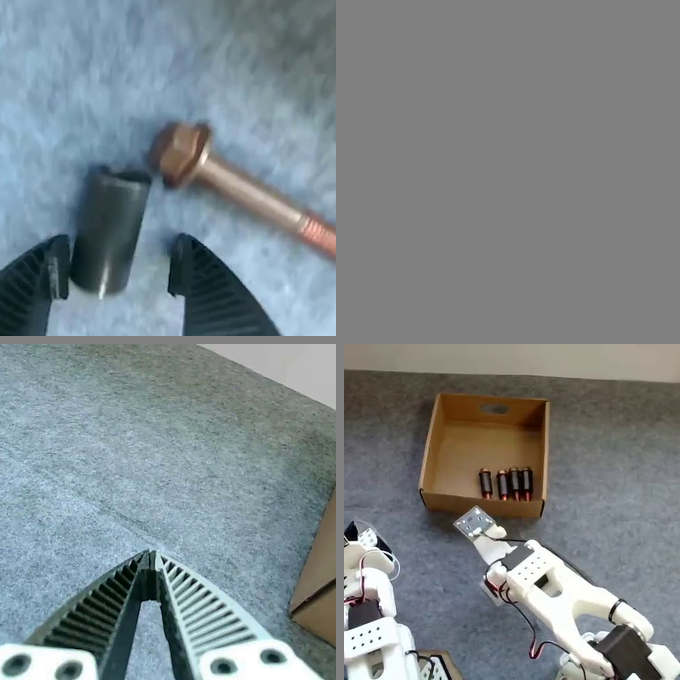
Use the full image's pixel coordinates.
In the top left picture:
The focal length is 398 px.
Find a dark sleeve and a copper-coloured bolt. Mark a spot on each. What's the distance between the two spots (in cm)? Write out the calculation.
Dark sleeve: pixel (109, 226), depth ≈ 11.6 cm
Copper-coloured bolt: pixel (256, 199), depth ≈ 11.6 cm
Gap across the image ≈ 4.3 cm
Depth gap = 11.6 - 11.6 = 0.0 cm
Straight-line distance = sqrt(gap across the image^2 + depth gap^2) = sqrt(4.3^2 + 0.0^2) = 4.3 cm
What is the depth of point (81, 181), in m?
0.12
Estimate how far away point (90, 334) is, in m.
0.14
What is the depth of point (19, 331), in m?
0.09
